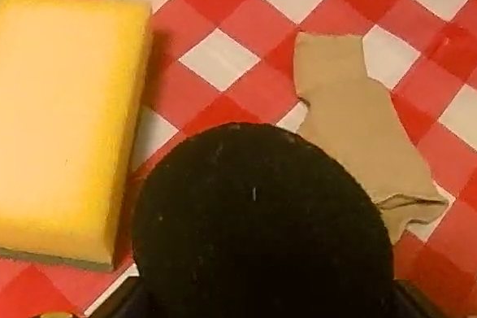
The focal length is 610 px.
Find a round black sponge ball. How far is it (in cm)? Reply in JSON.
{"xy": [262, 254], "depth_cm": 13.9}
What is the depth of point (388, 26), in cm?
29.0
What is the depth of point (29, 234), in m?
0.195
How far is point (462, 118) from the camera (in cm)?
26.6
